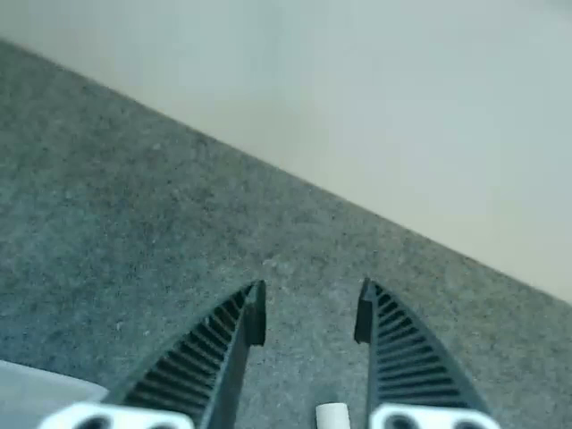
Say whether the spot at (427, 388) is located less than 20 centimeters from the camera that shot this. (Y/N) Y
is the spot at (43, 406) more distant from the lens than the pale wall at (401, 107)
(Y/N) N
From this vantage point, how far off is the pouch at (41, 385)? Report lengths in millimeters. 237 millimeters
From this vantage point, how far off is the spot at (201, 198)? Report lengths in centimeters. 34.1 centimeters
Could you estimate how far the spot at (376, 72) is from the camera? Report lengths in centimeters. 27.5 centimeters
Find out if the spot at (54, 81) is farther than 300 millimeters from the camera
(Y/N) Y
